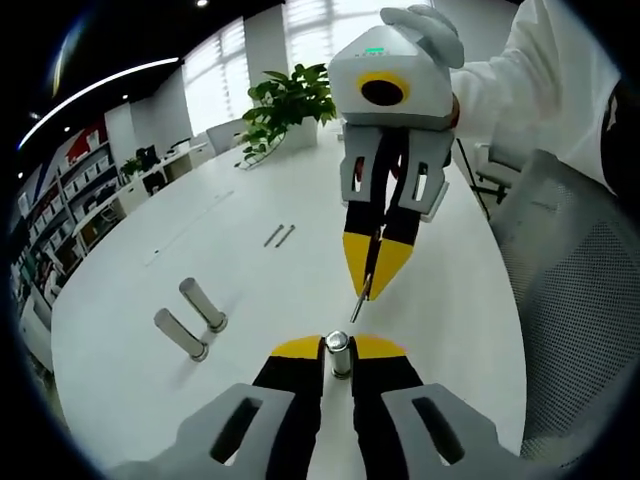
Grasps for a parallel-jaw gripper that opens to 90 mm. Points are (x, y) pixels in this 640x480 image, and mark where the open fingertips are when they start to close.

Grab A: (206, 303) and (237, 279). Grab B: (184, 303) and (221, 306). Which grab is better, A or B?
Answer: B

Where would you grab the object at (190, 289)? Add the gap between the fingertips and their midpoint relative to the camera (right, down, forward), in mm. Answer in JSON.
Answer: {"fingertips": [[188, 317], [216, 291]], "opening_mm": 42, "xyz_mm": [-130, 60, 174]}

